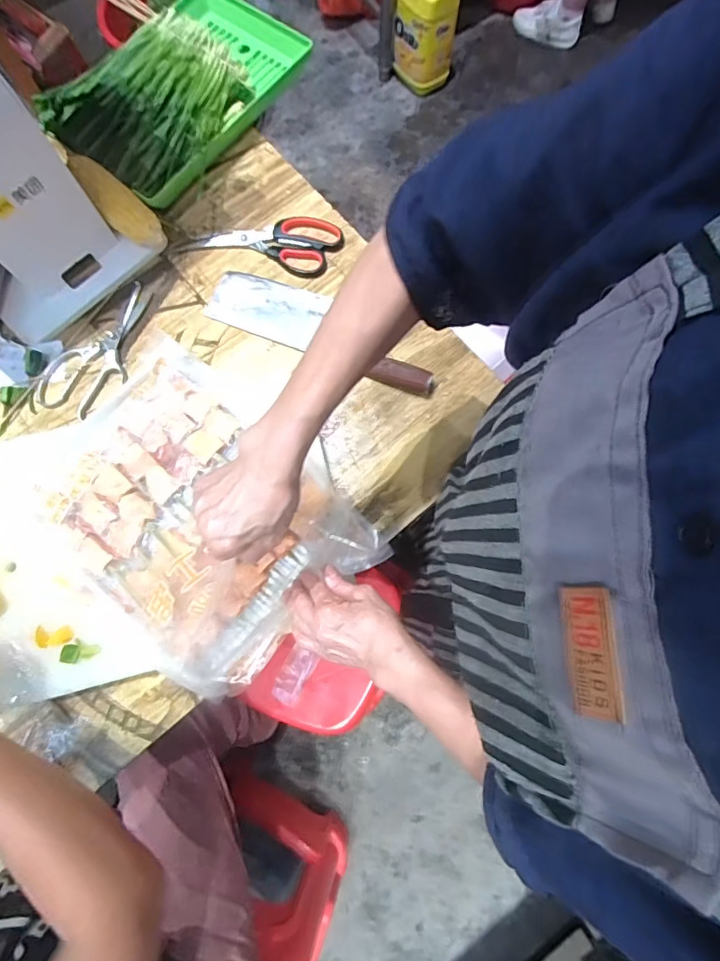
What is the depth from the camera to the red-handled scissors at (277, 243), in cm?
64.8
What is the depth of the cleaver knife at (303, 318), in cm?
63.1
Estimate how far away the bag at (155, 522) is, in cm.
50.8
